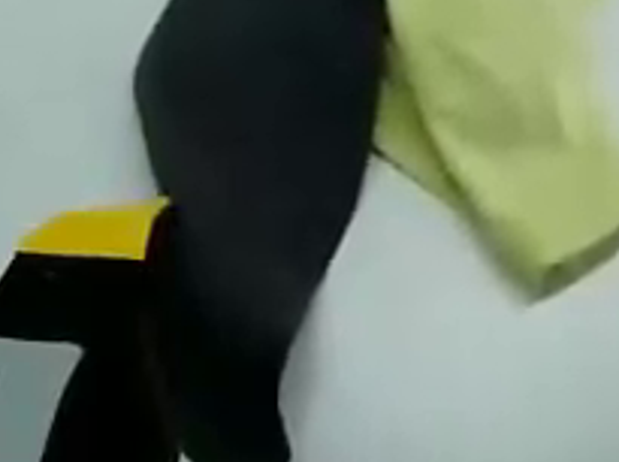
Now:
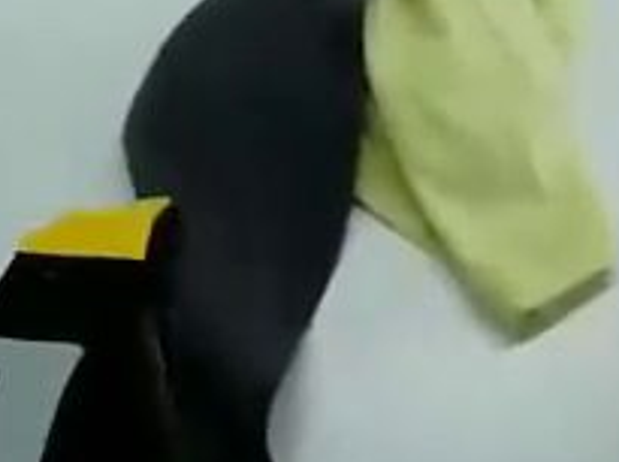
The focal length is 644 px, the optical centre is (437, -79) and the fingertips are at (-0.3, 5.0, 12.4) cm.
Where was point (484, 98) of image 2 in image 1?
[507, 43]
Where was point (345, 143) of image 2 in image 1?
[364, 90]
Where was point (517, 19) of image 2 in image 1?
out of view
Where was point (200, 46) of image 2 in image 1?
out of view
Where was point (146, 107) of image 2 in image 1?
[157, 57]
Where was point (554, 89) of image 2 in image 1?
[577, 37]
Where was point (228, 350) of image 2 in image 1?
[236, 317]
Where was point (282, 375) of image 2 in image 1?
[293, 336]
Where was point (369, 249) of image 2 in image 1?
[387, 199]
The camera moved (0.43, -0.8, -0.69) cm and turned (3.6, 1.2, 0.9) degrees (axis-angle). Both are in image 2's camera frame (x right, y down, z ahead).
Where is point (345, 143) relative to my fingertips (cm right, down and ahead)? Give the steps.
Match in image 1: (364, 90)
Lens distortion: small
Corrected for the turn = (364, 90) rotated by (-3.6, -1.2, -0.9) degrees = (352, 136)
Disparity in x = 352 - 345 = 7 px, too small to triangulate
Depth by eye ≈ 23.5 cm
Right of the camera ≈ -3.5 cm
Down from the camera ≈ 8.5 cm
From the fingertips = (right, down, depth) - fingertips = (-3.5, 8.5, 23.5) - (-0.3, 5.0, 12.4) = (-3.2, 3.5, 11.1) cm
Would the fingertips close on that exact spot? no
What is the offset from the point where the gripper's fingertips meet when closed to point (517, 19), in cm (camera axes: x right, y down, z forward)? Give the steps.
Match in image 1: out of view, so can't triangulate
Depth by eye ≈ 30.5 cm
Right of the camera = (x - centre x) * depth / focal length = (517 - 437) * 30.5 / 644 = 3.8 cm
Down from the camera = (y - centre y) * depth / focal length = (19 - (-79)) * 30.5 / 644 = 4.6 cm
From the fingertips = (right, down, depth) - fingertips = (3.8, 4.6, 30.5) - (-0.3, 5.0, 12.4) = (4.1, -0.4, 18.1) cm
Would the fingertips close on that exact spot? no
